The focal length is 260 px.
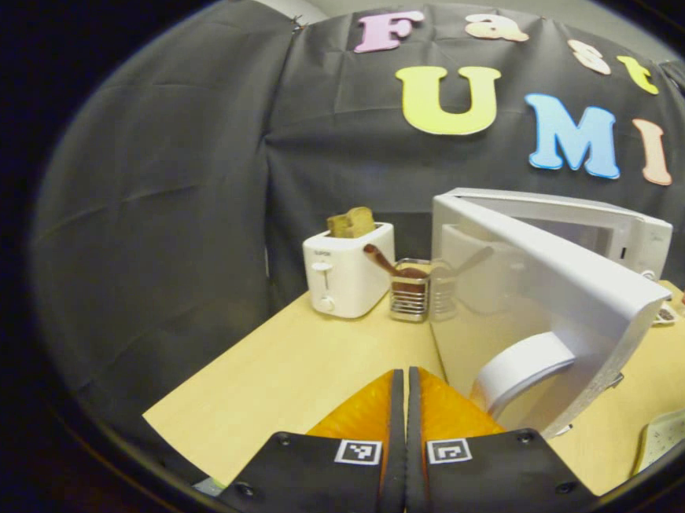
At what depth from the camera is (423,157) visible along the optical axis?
716 millimetres

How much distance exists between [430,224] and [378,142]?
359mm

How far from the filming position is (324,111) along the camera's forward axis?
783 mm

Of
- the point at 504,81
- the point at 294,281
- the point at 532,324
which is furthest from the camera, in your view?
the point at 294,281

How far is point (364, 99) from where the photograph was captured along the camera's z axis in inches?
28.39

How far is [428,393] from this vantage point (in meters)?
0.103

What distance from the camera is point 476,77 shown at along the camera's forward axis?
0.551 m

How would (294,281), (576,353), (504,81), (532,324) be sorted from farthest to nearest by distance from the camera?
(294,281)
(504,81)
(532,324)
(576,353)

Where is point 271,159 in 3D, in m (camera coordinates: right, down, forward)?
(-0.300, -0.427, 0.903)

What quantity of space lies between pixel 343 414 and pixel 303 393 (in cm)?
26.3

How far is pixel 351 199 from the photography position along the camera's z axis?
2.768 feet

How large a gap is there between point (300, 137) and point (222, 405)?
926mm

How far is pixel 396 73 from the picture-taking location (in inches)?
25.70

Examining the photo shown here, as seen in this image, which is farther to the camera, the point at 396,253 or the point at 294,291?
the point at 294,291

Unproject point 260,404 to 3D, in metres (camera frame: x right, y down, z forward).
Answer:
(-0.131, 0.228, 0.284)

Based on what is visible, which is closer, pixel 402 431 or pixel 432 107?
pixel 402 431

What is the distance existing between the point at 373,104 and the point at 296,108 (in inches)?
12.11

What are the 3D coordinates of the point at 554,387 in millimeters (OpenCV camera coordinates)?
(97, 75, 73)

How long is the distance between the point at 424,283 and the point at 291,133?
31.59 inches

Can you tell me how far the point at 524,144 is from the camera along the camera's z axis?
0.573 meters

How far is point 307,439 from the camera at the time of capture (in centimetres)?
6.8

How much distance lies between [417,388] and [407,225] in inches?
29.06
